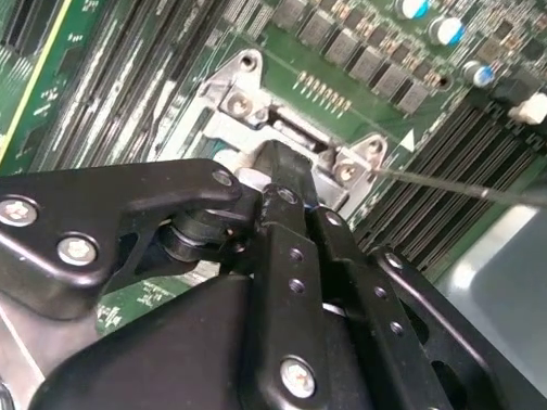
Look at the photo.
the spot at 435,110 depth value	159 mm.
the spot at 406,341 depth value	88 mm.
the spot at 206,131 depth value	152 mm.
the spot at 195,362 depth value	67 mm.
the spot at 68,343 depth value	66 mm.
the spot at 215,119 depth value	150 mm.
